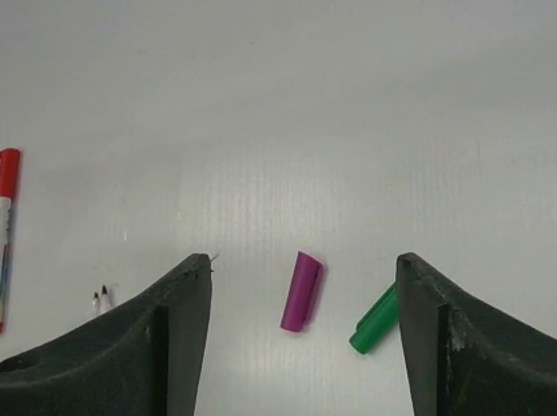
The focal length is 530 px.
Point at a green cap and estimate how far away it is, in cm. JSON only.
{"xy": [382, 316], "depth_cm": 25.6}
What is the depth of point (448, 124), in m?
0.279
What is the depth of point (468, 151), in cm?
27.0
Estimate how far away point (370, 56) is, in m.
0.309
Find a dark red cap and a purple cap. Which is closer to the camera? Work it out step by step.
Dark red cap: pixel (6, 182), depth ≈ 39.3 cm
Purple cap: pixel (307, 268), depth ≈ 27.8 cm
Comparison: 27.8 < 39.3
Closer: purple cap
